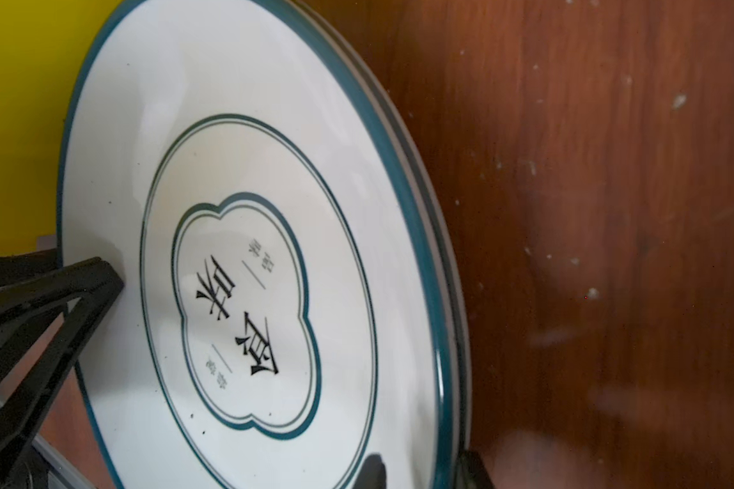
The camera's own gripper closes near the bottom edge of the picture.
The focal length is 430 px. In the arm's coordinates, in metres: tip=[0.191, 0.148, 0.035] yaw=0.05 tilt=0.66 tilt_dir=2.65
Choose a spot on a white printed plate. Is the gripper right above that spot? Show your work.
White printed plate: at (275, 357)
Going straight down, the gripper lands at: (427, 464)
Gap right in the picture ≈ -0.069 m
Gap up in the picture ≈ 0.002 m
Picture right, in the arm's axes = (cos(yaw), sin(yaw)) = (cos(0.05), sin(0.05)) = (0.999, 0.050)
Picture up, in the arm's axes = (-sin(yaw), cos(yaw)) = (-0.050, 0.999)
Move = gap right · picture right + gap up · picture up = -0.069 · (0.999, 0.050) + 0.002 · (-0.050, 0.999) = (-0.069, -0.001) m
New position = tip + move = (0.191, 0.148) + (-0.069, -0.001) = (0.122, 0.147) m
Length of the move = √((-0.069)² + (-0.001)²) = 0.069 m
Lined up (within 0.02 m)? 0.069 ≥ 0.02, so no
